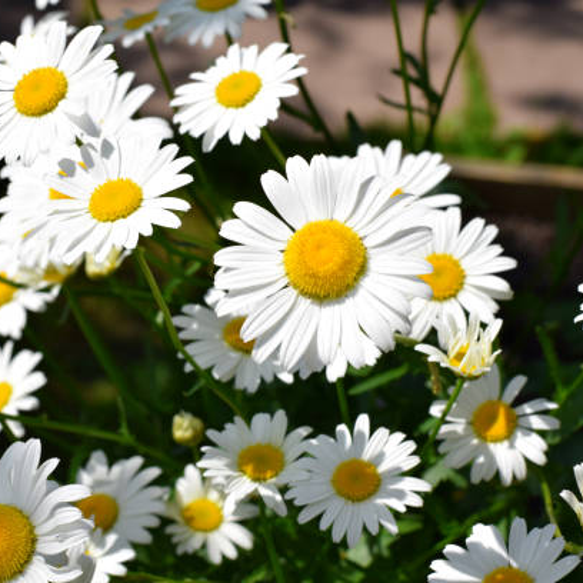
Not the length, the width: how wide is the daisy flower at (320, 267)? 51 millimetres
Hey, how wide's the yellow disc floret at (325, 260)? 19 millimetres
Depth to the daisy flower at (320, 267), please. 345 millimetres
